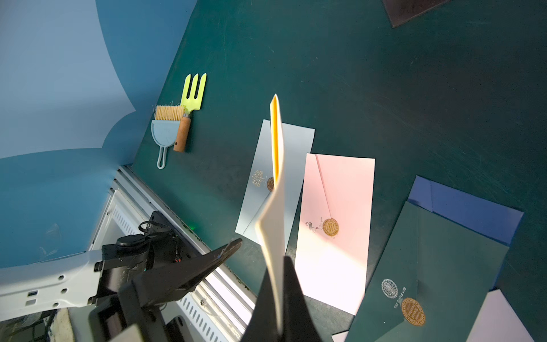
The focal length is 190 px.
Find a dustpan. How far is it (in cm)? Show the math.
Position in the image: (164, 128)
Edge pixels: (164, 167), (165, 120)
Apparent size = √((165 - 164)² + (167 - 120)²) = 47 px
True size ≈ 11.7 cm
Distance from the camera = focal length · true size / apparent size = 190 · 11.7 / 47 = 47.3 cm
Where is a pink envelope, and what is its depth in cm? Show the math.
Position in the image: (339, 178)
Edge pixels: (298, 231), (369, 237)
Apparent size = √((369 - 298)² + (237 - 231)²) = 71 px
True size ≈ 11.0 cm
Distance from the camera = focal length · true size / apparent size = 190 · 11.0 / 71 = 29.4 cm
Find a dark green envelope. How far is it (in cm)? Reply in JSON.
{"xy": [439, 262], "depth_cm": 25.3}
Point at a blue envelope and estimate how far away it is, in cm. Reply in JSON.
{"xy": [494, 220], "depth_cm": 23.8}
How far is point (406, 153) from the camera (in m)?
0.28
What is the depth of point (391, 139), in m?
0.29
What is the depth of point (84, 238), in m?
0.60
